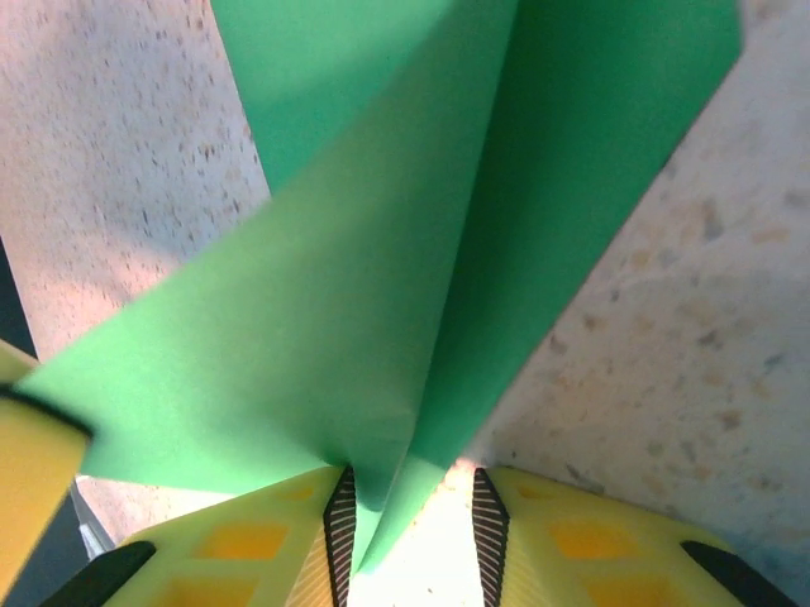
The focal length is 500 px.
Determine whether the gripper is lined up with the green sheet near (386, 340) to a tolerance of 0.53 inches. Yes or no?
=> No
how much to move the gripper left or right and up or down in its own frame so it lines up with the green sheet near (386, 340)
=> Left: 5 millimeters, then up: 28 millimeters
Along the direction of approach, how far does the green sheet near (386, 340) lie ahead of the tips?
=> 8 millimeters
